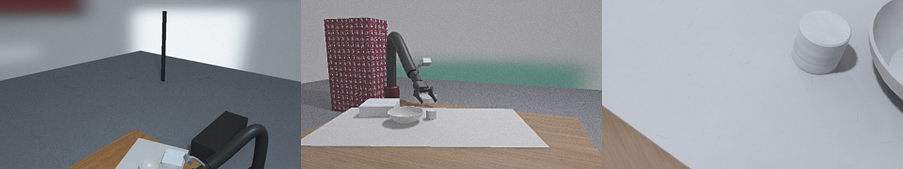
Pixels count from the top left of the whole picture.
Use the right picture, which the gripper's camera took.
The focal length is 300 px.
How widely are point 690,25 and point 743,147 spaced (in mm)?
122

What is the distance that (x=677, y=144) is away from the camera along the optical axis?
7.44 inches

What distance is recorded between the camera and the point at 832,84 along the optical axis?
0.23 meters

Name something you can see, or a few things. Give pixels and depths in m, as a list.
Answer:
- cylinder [820,41]: 0.209 m

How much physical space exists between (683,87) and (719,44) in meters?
0.05

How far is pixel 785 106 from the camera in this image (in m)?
0.21

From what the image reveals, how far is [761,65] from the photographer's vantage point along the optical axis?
0.769 feet

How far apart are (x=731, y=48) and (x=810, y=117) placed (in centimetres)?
8.5

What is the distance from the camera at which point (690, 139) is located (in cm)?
19.2

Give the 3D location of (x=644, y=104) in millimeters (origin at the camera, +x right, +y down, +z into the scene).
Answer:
(-76, 14, 205)

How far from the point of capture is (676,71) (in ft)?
0.73

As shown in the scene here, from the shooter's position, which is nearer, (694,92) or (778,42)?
(694,92)

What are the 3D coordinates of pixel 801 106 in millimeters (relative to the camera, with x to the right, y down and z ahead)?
(35, 16, 214)

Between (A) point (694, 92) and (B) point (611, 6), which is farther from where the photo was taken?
(B) point (611, 6)

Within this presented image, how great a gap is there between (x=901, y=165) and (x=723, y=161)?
114 mm

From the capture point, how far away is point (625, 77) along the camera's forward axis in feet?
0.71

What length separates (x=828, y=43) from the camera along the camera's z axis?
20.9cm
